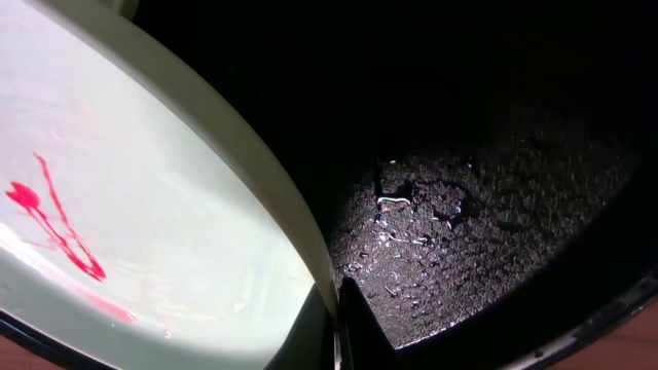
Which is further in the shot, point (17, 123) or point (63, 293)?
point (63, 293)

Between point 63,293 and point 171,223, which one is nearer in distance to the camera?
point 171,223

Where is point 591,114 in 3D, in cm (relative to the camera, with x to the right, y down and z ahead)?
(7.8, -2.0, 9.6)

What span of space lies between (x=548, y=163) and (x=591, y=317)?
0.183 ft

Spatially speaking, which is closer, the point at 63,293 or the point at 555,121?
the point at 555,121

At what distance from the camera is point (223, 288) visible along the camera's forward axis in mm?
129

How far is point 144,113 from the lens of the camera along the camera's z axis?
10.2 centimetres

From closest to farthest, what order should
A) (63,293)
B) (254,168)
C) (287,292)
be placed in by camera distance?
(254,168), (287,292), (63,293)

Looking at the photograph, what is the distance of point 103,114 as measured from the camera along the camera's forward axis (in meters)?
0.107

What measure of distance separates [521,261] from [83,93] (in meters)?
0.159

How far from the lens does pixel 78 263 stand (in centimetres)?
14.7

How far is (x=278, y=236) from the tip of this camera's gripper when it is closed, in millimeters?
27

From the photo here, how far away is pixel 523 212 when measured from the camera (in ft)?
0.367

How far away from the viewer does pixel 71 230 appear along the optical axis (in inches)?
5.40

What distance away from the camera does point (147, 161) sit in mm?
111

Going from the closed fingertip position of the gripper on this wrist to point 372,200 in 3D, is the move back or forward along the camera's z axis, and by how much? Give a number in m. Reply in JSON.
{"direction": "forward", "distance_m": 0.026}

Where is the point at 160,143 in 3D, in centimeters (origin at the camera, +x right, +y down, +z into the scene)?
(-5.3, -1.3, 10.6)

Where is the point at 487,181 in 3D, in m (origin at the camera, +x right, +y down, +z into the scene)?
(0.054, -0.001, 0.110)

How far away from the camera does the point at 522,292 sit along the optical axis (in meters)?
0.124

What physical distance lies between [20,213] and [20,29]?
0.265ft

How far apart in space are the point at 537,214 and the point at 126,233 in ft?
0.494

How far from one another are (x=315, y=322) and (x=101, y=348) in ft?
0.488

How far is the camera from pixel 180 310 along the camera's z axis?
5.64 inches

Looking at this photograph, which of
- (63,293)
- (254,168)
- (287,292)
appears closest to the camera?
(254,168)

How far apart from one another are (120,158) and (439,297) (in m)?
0.129

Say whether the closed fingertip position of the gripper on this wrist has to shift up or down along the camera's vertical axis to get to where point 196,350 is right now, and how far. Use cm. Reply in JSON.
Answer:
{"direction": "down", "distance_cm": 4.2}

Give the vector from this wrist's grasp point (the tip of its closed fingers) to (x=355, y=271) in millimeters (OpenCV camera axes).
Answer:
(12, 1, 41)
